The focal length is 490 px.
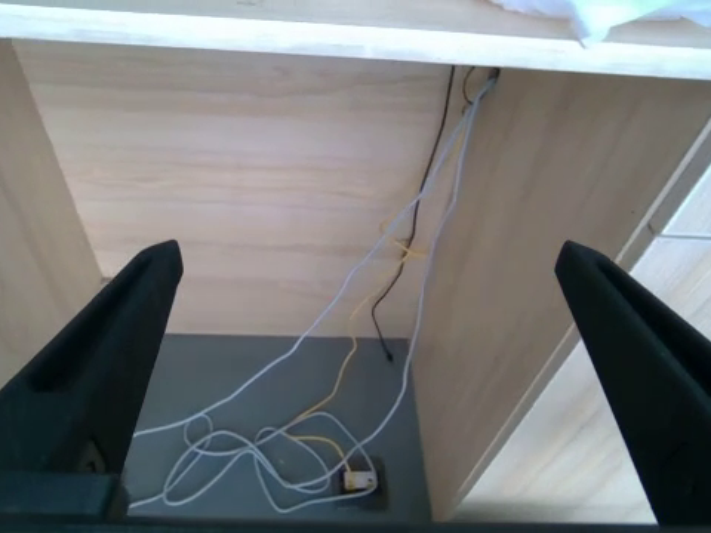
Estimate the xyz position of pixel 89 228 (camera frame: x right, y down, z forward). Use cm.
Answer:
(-54.3, -7.5, 101.2)

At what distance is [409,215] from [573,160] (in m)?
0.471

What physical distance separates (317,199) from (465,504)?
61.3 centimetres

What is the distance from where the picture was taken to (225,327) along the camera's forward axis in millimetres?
1250

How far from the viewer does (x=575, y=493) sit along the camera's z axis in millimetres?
846

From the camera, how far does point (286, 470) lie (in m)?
1.064

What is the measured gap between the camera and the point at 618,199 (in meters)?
0.481

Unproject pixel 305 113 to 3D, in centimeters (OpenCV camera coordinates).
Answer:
(-8.5, -25.7, 86.0)

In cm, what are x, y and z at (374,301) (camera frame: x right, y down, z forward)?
(4.3, 8.7, 119.0)

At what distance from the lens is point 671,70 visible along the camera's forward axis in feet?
1.065

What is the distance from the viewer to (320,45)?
30.4 centimetres

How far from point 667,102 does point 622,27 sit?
14.2 centimetres

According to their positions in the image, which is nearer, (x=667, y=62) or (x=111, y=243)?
(x=667, y=62)

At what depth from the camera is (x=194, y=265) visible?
1.108 m

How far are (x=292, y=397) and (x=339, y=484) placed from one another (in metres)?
0.222

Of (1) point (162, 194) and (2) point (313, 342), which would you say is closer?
(1) point (162, 194)

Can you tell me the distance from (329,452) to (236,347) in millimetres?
348

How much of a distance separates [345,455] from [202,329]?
0.471 meters

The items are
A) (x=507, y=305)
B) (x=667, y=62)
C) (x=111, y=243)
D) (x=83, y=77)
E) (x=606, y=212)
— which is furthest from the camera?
(x=111, y=243)

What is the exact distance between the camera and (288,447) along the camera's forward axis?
109.2cm

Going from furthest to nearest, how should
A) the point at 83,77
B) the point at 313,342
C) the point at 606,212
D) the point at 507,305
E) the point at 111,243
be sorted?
the point at 313,342, the point at 111,243, the point at 83,77, the point at 507,305, the point at 606,212

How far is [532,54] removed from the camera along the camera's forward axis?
0.311m

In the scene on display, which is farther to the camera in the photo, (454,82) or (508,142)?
(454,82)
